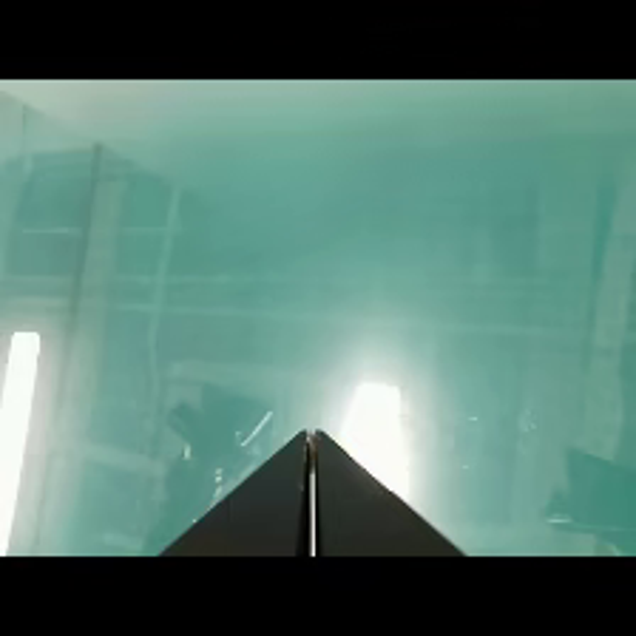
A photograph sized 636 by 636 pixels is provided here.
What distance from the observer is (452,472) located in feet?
1.31

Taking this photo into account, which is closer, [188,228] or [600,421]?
[600,421]

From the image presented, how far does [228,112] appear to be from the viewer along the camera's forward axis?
50.8 centimetres

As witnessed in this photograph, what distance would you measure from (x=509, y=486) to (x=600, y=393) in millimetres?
74

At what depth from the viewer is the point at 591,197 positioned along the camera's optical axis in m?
0.38

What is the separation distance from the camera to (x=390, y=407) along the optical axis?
16.55 inches

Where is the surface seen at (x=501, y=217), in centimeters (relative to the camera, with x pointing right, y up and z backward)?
(13.9, 8.4, -40.3)

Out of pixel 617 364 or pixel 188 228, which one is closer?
pixel 617 364

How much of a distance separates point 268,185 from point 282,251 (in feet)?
0.17

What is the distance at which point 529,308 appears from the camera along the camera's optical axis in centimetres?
38.9

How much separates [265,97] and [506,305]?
242mm

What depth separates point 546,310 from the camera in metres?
0.39

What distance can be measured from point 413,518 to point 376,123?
0.38 m

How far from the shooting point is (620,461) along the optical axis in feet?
1.17

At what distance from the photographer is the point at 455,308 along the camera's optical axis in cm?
41.0

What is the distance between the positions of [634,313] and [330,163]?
220 millimetres

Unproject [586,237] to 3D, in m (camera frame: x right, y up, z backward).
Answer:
(0.180, 0.068, -0.379)

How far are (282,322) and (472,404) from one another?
144 millimetres

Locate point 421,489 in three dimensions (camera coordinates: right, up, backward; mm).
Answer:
(91, -85, -405)

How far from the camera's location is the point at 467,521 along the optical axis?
39.1 centimetres
